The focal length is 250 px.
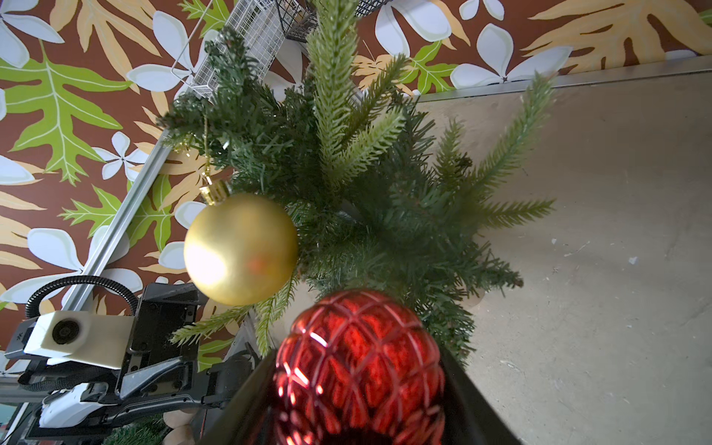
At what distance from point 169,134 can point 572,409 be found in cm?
40.8

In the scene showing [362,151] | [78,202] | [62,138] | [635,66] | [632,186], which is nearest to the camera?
[362,151]

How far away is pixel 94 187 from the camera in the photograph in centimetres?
55.1

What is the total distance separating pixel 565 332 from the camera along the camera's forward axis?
0.937 feet

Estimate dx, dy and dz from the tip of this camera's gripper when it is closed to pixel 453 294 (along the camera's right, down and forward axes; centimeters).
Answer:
(6.9, -0.3, 8.0)

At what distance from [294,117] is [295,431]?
5.85 inches

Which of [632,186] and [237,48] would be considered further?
[632,186]

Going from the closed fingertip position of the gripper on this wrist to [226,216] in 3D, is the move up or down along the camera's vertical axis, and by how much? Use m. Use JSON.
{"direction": "up", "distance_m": 0.053}

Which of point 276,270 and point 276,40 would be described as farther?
point 276,40

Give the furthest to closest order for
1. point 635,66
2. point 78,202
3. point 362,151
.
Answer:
1. point 78,202
2. point 635,66
3. point 362,151

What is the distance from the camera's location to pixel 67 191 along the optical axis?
0.529m

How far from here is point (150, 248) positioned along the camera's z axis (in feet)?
2.097

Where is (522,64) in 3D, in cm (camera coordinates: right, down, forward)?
(30.3, -26.4, 44.9)

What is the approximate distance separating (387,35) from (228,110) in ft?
1.833

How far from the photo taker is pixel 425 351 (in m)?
0.073

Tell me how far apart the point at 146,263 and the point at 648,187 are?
0.952 m

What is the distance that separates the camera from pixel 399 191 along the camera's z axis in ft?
0.511

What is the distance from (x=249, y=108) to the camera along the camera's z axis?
141mm

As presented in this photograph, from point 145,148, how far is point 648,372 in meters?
0.893

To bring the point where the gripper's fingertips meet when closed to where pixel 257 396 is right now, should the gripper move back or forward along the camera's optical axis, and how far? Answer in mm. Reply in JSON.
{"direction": "back", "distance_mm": 26}

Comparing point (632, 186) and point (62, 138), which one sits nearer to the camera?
point (632, 186)

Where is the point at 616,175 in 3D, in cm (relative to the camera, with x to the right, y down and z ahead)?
(32.5, -5.3, 30.8)

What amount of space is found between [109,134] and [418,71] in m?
0.711

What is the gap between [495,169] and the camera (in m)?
0.173

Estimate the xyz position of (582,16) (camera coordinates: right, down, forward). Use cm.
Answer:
(31.3, -26.3, 34.2)

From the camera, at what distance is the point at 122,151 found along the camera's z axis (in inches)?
22.17

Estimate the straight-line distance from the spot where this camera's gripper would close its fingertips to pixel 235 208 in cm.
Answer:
8.8
